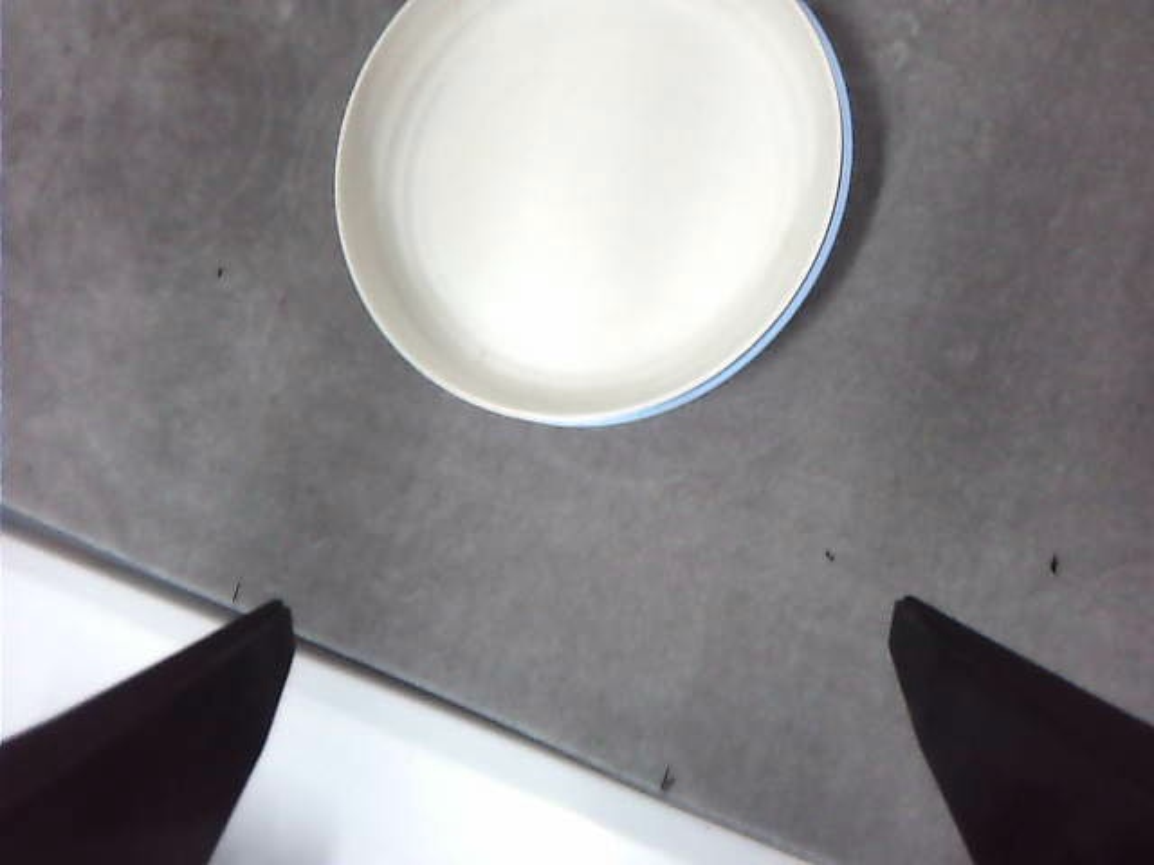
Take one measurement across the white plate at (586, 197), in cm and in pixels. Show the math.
Actual size ≈ 20.9 cm
Edge pixels: (336, 213), (842, 213)
Size in the image = 842 - 336 = 506 px
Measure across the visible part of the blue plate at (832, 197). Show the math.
Actual size ≈ 20.9 cm
Edge pixels: (336, 214), (842, 214)
Size in the image = 842 - 336 = 506 px
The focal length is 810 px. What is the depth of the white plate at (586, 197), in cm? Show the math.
Depth = focal length × actual size / size in the image = 810 × 20.9 / 506 = 33.5 cm
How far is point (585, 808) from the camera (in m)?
0.328
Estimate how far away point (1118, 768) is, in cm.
7.6
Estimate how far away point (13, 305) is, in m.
0.455
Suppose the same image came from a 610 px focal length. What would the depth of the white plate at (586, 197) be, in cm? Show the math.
Depth = focal length × actual size / size in the image = 610 × 20.9 / 506 = 25.2 cm
